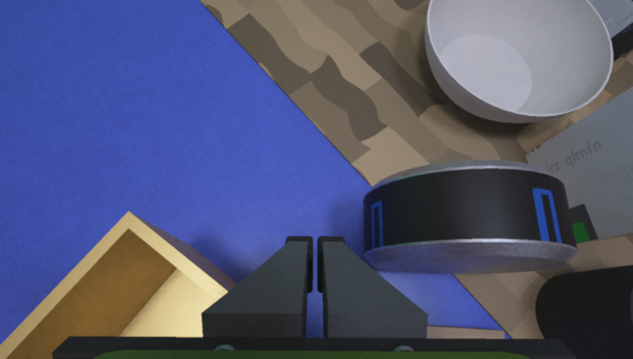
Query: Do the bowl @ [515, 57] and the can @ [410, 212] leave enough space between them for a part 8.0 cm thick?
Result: no
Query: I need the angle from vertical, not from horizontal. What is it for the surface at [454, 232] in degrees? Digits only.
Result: 63
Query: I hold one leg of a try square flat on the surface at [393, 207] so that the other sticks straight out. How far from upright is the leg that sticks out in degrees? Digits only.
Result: 59
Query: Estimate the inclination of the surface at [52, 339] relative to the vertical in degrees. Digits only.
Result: 0
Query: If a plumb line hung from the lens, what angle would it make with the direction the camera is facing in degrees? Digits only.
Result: 19
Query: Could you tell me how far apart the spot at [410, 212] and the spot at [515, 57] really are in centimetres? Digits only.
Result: 17.9
